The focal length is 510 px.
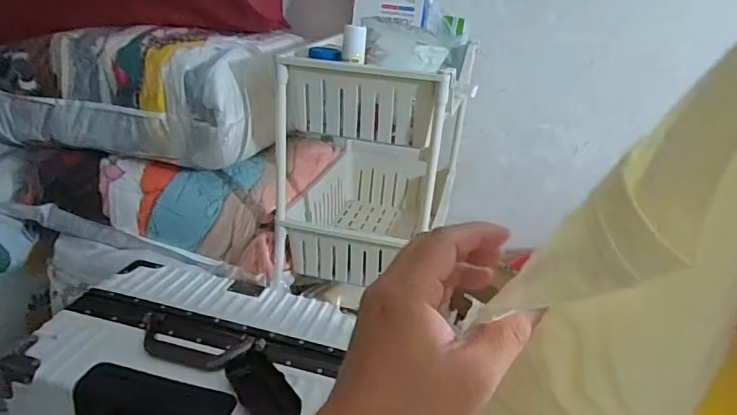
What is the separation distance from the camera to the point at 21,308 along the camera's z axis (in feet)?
3.85

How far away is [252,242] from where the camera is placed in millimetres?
931

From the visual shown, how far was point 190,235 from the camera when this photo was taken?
96.2 centimetres

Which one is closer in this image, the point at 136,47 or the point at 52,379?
the point at 52,379

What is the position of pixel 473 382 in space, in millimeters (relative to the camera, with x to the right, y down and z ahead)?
(47, 78, 226)

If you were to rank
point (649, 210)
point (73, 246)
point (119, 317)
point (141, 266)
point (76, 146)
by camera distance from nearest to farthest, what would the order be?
point (649, 210) < point (119, 317) < point (141, 266) < point (76, 146) < point (73, 246)

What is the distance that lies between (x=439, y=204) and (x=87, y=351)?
2.404 ft

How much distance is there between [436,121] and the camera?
2.421ft

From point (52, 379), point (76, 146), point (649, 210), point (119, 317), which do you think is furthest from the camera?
point (76, 146)

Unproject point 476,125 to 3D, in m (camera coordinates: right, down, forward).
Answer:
(0.239, -0.182, 1.132)

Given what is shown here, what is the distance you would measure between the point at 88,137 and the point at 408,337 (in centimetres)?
91.6

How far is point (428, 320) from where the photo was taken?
23.1 cm

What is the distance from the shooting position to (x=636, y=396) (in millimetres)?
250

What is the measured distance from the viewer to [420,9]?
98.1cm

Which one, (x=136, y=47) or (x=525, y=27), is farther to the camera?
(x=525, y=27)

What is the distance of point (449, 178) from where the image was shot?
1136mm

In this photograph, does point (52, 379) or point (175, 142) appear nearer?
point (52, 379)

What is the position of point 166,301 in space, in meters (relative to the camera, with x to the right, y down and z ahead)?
(-0.300, 0.139, 0.759)

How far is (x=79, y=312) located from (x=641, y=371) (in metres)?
0.68

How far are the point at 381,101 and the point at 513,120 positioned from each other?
0.47 metres

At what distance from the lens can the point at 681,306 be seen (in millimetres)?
222

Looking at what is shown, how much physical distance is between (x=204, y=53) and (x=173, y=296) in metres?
0.40

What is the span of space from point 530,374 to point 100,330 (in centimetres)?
58.6
